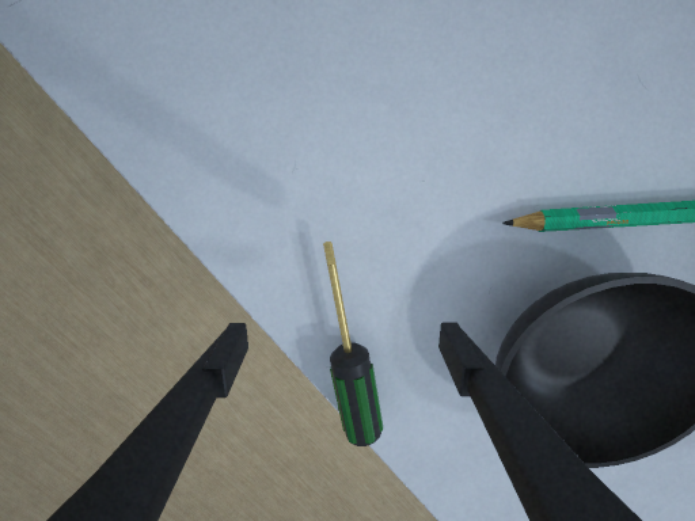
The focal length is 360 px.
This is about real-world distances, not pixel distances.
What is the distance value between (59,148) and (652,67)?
1.086m

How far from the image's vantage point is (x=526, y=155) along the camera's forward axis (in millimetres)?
155

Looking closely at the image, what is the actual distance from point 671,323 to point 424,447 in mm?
143

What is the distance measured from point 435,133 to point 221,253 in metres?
0.112

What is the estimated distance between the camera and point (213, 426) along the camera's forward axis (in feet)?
3.763

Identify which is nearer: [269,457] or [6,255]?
[6,255]

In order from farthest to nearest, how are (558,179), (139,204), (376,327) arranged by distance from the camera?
1. (139,204)
2. (376,327)
3. (558,179)

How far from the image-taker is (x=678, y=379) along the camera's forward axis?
0.565 ft

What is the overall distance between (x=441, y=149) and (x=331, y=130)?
48mm

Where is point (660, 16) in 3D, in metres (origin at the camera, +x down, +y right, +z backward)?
(-0.093, 0.119, -0.136)

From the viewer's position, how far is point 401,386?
0.656 ft

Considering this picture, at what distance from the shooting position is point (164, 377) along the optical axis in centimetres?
108.1

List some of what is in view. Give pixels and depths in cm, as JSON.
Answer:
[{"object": "bowl", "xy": [608, 364], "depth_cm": 18.8}, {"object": "screwdriver", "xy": [353, 375], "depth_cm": 17.3}, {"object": "pencil", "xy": [607, 216], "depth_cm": 15.4}]

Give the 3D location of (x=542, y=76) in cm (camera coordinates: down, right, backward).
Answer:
(-7.4, 7.8, -14.4)

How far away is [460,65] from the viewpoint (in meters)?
0.143

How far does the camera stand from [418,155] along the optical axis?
15.6cm

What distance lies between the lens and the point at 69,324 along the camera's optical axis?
1020mm

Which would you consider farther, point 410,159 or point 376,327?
point 376,327
